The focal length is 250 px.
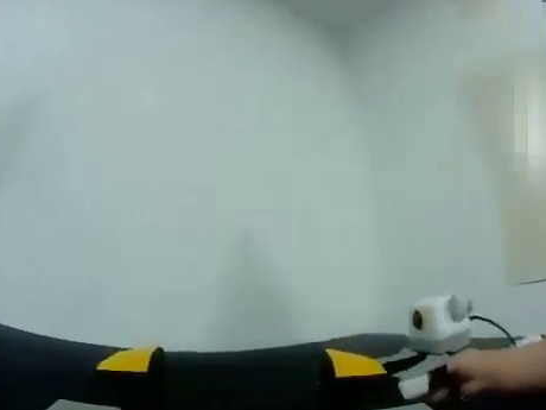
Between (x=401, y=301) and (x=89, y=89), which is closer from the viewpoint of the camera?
(x=89, y=89)

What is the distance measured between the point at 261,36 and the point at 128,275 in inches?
36.62

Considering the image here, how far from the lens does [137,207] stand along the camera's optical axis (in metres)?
0.470

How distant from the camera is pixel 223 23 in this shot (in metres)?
0.739

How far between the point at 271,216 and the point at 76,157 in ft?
1.633

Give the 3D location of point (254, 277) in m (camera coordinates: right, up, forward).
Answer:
(-0.043, -0.175, 0.589)

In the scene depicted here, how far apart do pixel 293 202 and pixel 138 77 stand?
54.8 cm

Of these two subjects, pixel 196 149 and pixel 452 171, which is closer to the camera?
pixel 196 149

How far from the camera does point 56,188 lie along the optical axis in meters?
0.374

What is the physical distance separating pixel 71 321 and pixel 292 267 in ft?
1.821

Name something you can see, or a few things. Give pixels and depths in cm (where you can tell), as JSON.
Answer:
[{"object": "plain white wall", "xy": [152, 181], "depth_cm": 50.1}, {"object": "cable", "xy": [496, 325]}]

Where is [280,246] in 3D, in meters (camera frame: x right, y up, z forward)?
(0.021, -0.108, 0.651)

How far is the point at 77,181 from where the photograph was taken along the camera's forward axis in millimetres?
405

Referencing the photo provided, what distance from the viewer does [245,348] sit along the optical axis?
530 mm

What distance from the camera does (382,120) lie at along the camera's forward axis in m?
0.939

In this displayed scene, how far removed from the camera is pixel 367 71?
40.41 inches

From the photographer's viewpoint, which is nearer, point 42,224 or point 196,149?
point 42,224

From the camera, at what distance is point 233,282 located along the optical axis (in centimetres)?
55.5
